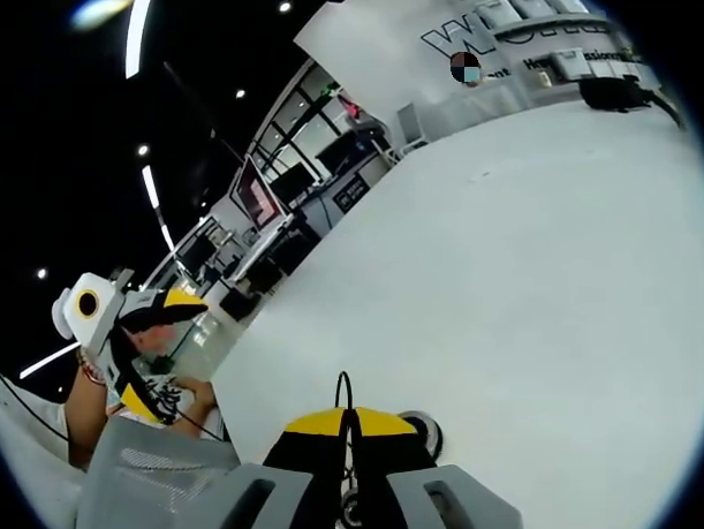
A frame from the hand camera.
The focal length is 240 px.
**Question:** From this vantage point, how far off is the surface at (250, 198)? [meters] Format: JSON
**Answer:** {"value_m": 0.814}

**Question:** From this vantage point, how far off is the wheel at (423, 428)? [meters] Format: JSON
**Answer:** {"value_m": 0.126}

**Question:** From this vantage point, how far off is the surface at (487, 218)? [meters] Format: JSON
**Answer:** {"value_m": 0.291}

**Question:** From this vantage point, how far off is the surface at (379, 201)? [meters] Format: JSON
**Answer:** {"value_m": 0.665}

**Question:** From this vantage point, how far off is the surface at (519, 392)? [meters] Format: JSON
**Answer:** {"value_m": 0.118}

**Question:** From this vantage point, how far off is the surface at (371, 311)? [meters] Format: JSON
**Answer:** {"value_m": 0.298}

